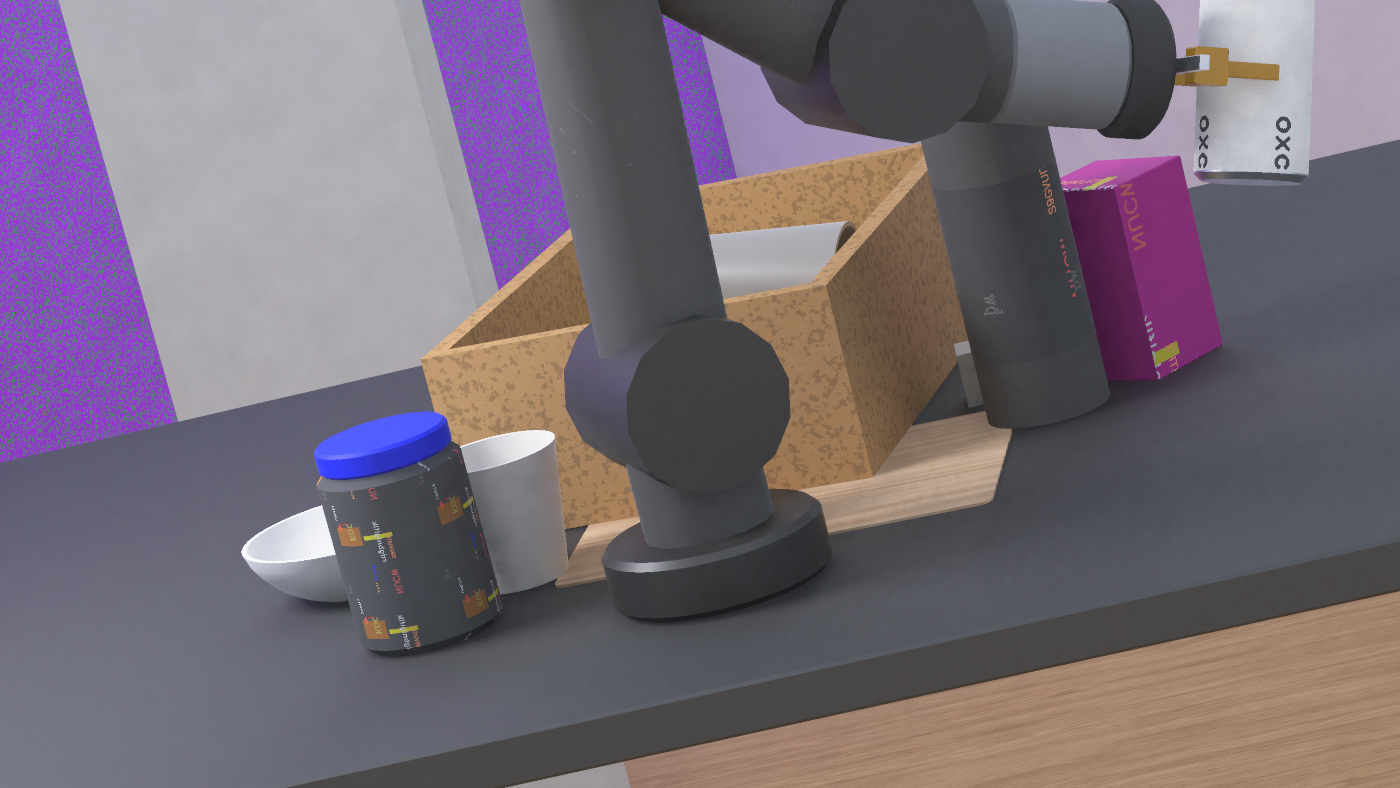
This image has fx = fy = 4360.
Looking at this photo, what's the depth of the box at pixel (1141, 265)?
around 8.7 ft
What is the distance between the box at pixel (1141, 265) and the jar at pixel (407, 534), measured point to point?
around 1.6 ft
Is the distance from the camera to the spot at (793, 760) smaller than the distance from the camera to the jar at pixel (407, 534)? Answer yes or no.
no
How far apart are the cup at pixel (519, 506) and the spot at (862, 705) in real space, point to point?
around 1.1 ft
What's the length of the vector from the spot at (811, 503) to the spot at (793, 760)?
around 7.6 ft
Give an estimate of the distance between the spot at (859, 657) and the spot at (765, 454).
around 0.6 ft
